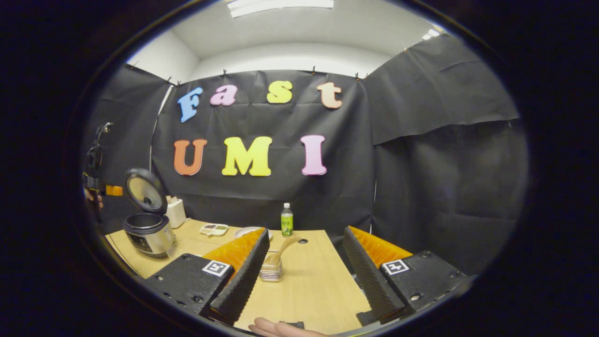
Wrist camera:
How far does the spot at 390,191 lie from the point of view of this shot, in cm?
~83.7 cm
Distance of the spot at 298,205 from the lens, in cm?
~100.5 cm
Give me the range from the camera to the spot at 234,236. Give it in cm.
~68.3 cm
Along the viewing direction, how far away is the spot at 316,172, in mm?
~1022 mm
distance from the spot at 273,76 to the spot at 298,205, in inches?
~47.4 in
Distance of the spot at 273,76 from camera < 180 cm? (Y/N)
Y
